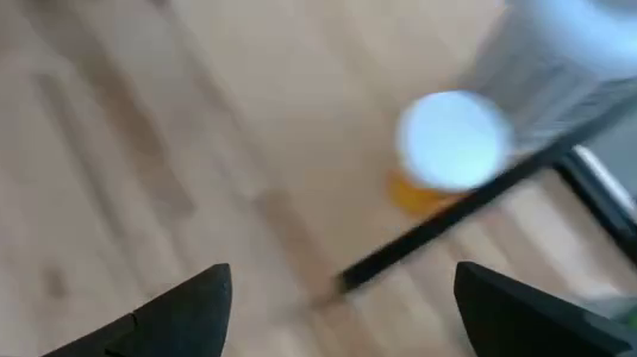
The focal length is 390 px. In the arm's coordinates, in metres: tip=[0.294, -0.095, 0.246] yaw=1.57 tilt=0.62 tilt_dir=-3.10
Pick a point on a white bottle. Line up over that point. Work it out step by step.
White bottle: pixel (573, 50)
Spot straight below the gripper: (331, 303)
Gap right in the picture ~ 0.087 m
Gap up in the picture ~ 0.086 m
Picture right, in the arm's axes = (cos(yaw), sin(yaw)) = (cos(1.57), sin(1.57)) = (0.001, 1.000)
Picture up, in the arm's axes = (-sin(yaw), cos(yaw)) = (-1.000, 0.001)
Move = gap right * picture right + gap up * picture up = 0.087 * (0.001, 1.000) + 0.086 * (-1.000, 0.001) = (-0.086, 0.087) m
Target = tip + move = (0.294, -0.095) + (-0.086, 0.087) = (0.208, -0.008) m
Distance to move = sqrt((-0.086)**2 + 0.087**2) = 0.122 m
Lined up before moving (within 0.02 m)? 0.122 >= 0.02, so no
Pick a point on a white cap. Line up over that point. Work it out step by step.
White cap: pixel (454, 130)
Spot straight below the gripper: (331, 303)
Gap right in the picture ~ 0.050 m
Gap up in the picture ~ 0.067 m
Picture right, in the arm's axes = (cos(yaw), sin(yaw)) = (cos(1.57), sin(1.57)) = (0.001, 1.000)
Picture up, in the arm's axes = (-sin(yaw), cos(yaw)) = (-1.000, 0.001)
Move = gap right * picture right + gap up * picture up = 0.050 * (0.001, 1.000) + 0.067 * (-1.000, 0.001) = (-0.067, 0.050) m
Target = tip + move = (0.294, -0.095) + (-0.067, 0.050) = (0.227, -0.045) m
Distance to move = sqrt((-0.067)**2 + 0.050**2) = 0.084 m
Lined up before moving (within 0.02 m)? 0.084 >= 0.02, so no
